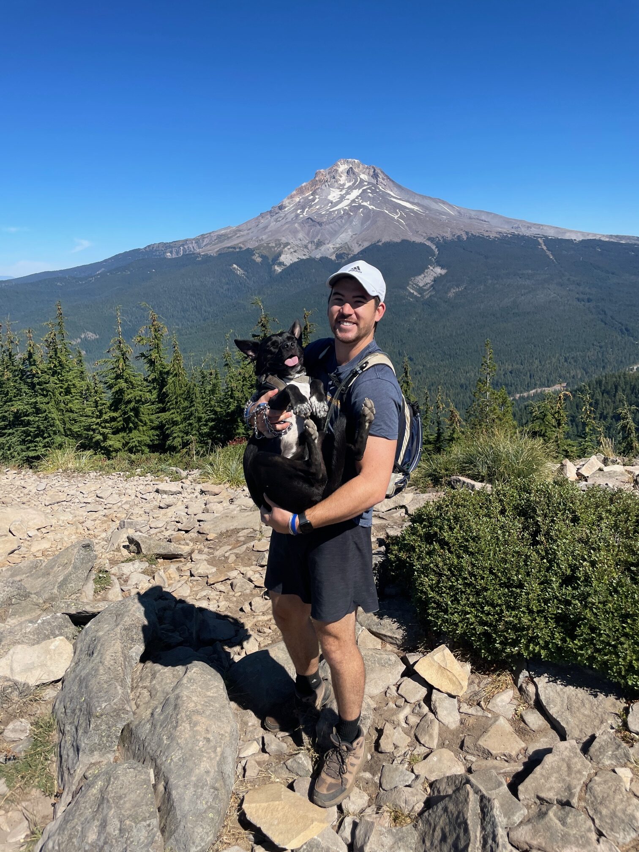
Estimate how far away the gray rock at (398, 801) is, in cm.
266.2
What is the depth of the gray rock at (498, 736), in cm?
293.6
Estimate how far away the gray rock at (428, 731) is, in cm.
309.8
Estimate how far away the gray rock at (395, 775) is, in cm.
282.2
